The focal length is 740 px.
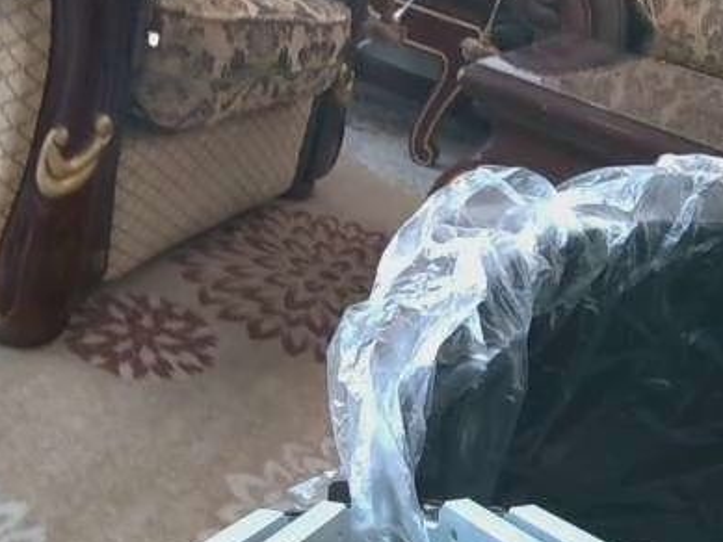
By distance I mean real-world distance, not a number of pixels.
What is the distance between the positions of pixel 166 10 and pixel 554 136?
49.9 cm

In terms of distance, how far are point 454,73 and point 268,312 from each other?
3.582 feet

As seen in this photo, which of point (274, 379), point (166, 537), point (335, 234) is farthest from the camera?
point (335, 234)

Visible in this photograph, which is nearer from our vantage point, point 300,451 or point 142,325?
point 300,451

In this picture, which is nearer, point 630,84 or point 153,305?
point 630,84

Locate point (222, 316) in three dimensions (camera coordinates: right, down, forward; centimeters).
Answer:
(-21.9, 7.3, 114.6)

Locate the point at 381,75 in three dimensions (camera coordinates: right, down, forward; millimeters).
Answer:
(76, -732, 2818)

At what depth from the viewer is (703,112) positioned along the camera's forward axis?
0.864m

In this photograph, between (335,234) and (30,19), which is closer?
(30,19)

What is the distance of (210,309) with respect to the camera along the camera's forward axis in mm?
1159

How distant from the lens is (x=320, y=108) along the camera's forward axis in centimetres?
152.0

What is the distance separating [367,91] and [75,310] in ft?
6.288

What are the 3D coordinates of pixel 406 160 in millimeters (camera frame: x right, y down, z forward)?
(128, -316, 2155)

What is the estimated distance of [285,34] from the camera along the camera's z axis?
1103 millimetres

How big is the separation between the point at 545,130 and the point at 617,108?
6.8cm

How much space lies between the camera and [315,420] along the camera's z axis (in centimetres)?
97.8

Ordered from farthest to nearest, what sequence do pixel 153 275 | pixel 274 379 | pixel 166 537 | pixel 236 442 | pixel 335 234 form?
1. pixel 335 234
2. pixel 153 275
3. pixel 274 379
4. pixel 236 442
5. pixel 166 537

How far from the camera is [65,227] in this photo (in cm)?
88.7

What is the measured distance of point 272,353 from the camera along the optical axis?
3.594 feet

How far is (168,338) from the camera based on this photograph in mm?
1054

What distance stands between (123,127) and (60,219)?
0.148 meters

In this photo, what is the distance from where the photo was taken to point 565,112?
688 millimetres

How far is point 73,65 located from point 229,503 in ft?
1.680
